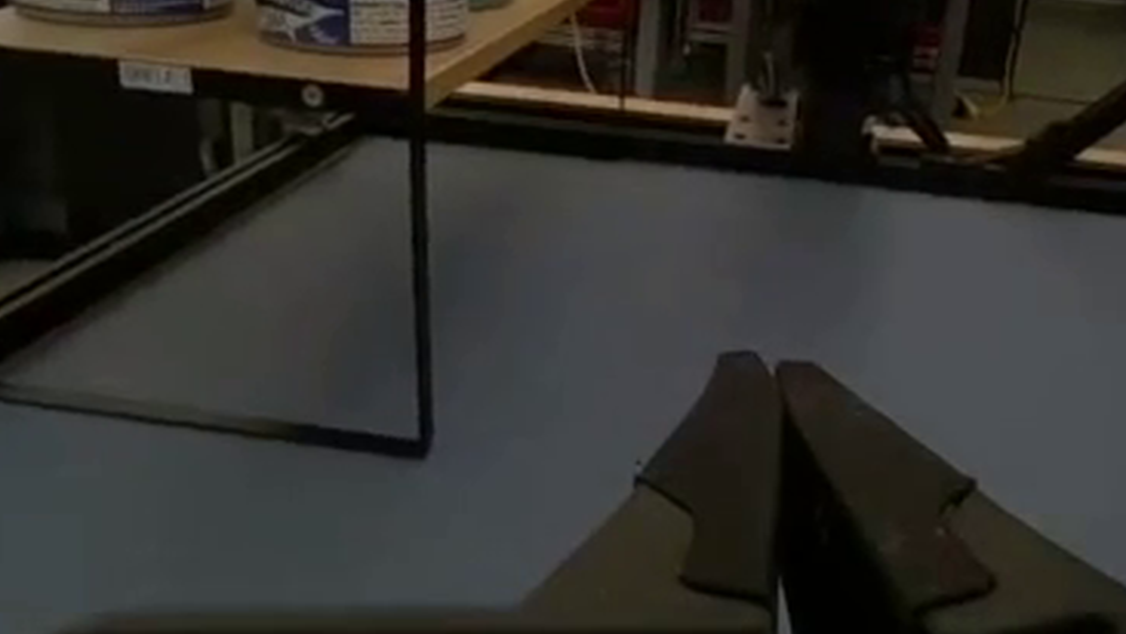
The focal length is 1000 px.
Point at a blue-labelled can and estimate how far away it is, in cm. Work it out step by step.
Pixel: (346, 16)
Edge pixels: (256, 6), (469, 6)
Apparent size = 469 − 256 = 213 px
Real size ≈ 8.0 cm
Distance from the camera = focal length × real size ÷ apparent size = 1000 × 8.0 ÷ 213 = 37.6 cm
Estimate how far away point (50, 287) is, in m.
0.468
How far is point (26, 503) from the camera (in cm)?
35.2
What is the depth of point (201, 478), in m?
0.372
